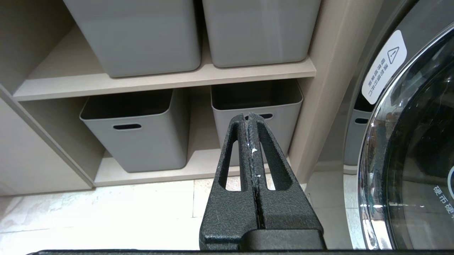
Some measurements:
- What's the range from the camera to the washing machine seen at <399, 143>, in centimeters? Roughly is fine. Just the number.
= 33
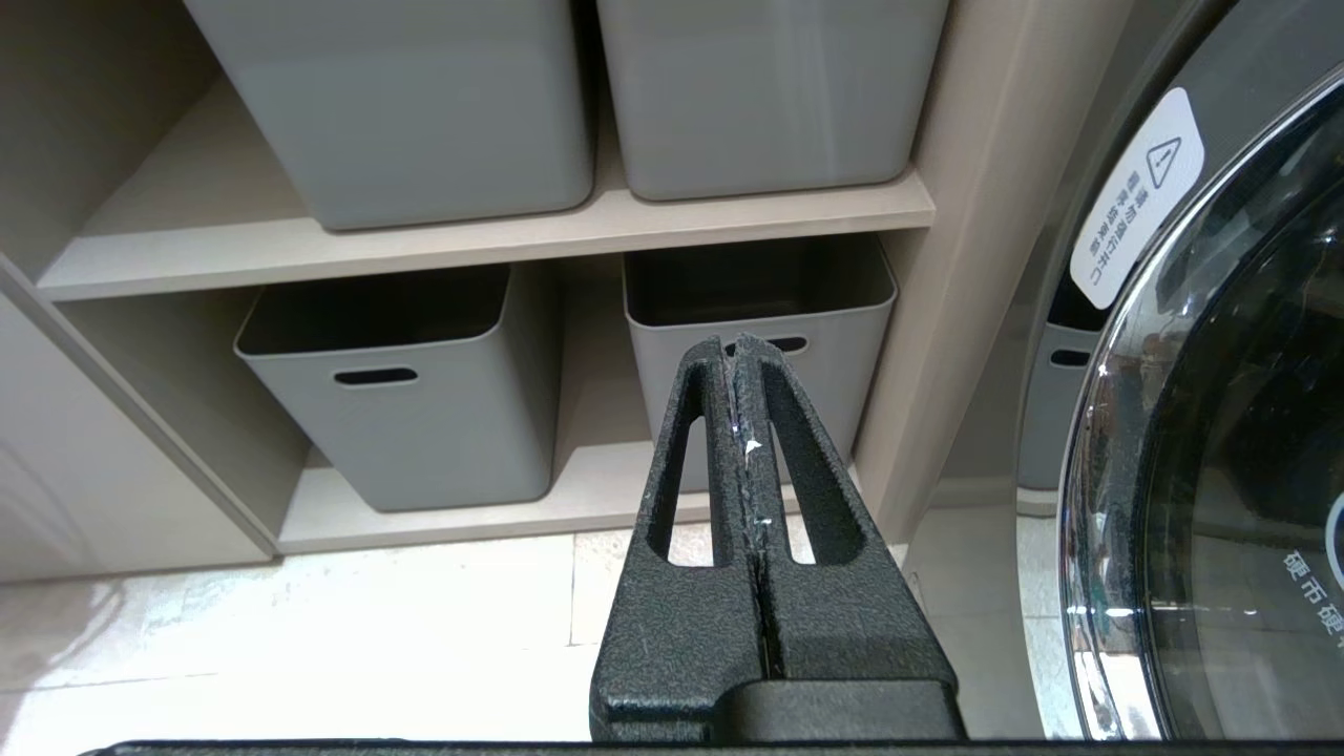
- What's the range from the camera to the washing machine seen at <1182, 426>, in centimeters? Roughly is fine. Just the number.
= 33
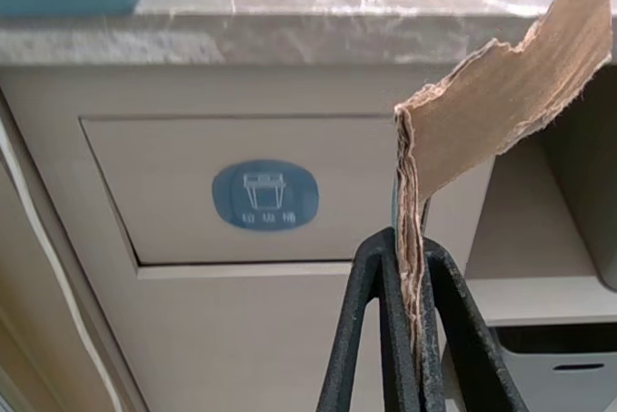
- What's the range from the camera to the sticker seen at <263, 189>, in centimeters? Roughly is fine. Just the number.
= 56
